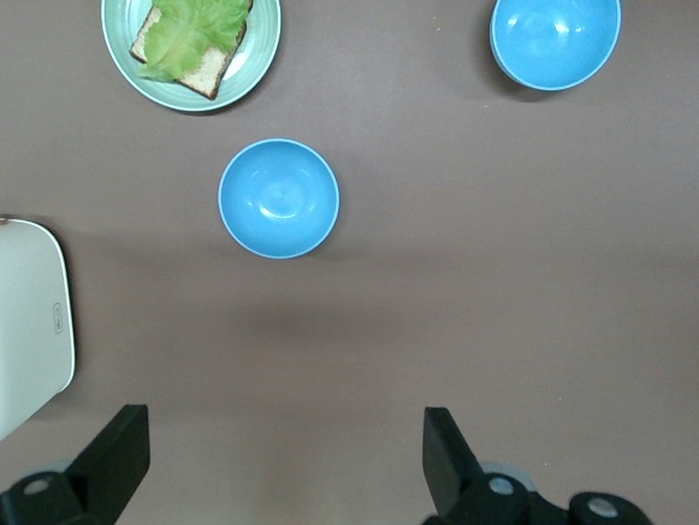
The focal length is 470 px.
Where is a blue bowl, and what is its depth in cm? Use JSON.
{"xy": [556, 22], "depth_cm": 52.3}
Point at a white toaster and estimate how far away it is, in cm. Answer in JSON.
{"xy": [3, 353], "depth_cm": 46.7}
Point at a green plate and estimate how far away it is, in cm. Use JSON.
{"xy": [125, 6], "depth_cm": 52.5}
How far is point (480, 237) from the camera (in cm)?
57.7
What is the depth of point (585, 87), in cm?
54.3
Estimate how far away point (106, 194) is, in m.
0.58
